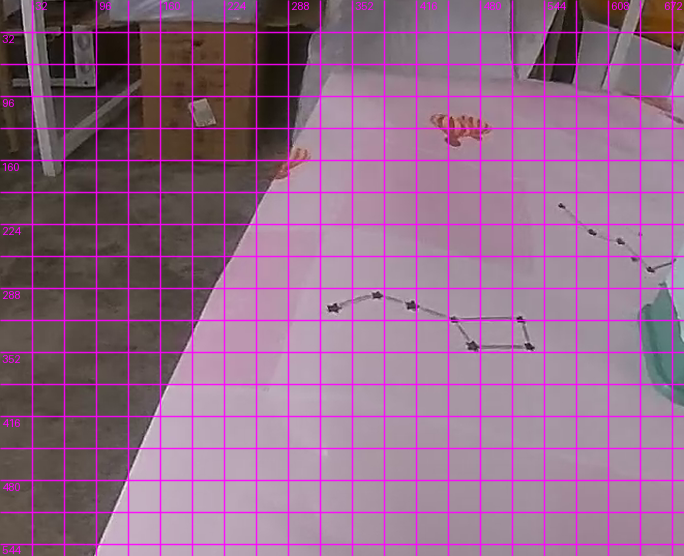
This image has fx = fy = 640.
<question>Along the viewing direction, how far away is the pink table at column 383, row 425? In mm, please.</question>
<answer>207</answer>
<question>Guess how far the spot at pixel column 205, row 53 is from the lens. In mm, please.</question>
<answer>1137</answer>
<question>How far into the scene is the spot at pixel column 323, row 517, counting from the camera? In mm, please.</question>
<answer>177</answer>
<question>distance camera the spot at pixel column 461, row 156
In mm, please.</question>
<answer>370</answer>
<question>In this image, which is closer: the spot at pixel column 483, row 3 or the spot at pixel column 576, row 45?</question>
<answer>spot at pixel column 483, row 3</answer>
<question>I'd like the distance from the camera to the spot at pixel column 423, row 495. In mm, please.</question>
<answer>186</answer>
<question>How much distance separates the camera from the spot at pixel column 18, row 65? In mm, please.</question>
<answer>1456</answer>
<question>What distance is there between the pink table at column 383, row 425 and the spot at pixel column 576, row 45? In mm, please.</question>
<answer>1613</answer>
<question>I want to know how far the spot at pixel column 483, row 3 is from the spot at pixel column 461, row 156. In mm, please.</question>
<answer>1109</answer>
